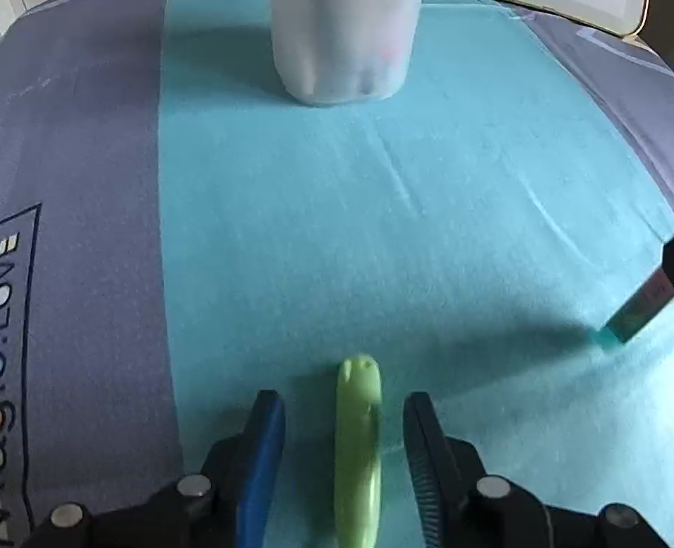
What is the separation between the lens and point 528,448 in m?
0.124

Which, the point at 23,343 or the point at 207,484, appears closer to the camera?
the point at 207,484

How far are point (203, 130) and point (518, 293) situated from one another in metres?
0.155

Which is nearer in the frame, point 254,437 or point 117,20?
point 254,437

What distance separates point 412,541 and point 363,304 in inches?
3.15

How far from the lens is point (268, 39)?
230 mm

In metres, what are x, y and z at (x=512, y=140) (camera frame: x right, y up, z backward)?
(0.085, 0.066, -0.193)

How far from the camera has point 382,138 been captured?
0.189 m

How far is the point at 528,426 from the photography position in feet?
0.419

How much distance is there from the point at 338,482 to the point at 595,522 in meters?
0.070

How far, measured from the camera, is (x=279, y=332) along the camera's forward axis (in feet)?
0.467

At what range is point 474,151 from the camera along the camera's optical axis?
18.8cm

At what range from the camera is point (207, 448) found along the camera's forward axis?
122mm

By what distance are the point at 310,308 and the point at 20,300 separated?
4.79 inches

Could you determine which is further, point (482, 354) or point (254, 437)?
point (482, 354)

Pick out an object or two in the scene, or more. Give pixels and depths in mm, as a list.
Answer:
- frosted pen cup (347, 3): 151 mm
- eraser (637, 311): 113 mm

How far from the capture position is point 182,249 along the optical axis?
0.157 meters

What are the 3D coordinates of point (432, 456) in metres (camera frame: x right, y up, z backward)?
(0.021, -0.040, -0.087)
